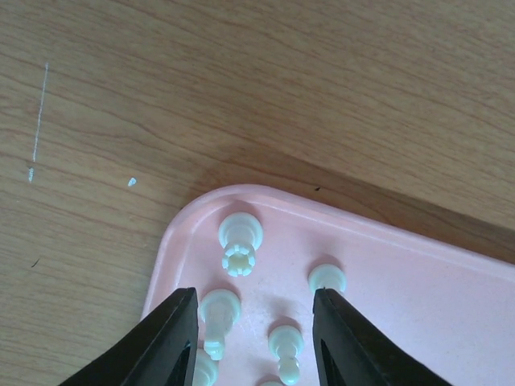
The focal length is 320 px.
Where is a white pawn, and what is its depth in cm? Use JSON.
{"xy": [220, 305], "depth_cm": 13.4}
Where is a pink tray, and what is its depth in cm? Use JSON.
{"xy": [440, 299], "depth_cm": 14.0}
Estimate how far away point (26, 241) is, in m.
0.132
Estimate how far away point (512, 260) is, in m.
0.138
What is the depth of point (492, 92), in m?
0.119
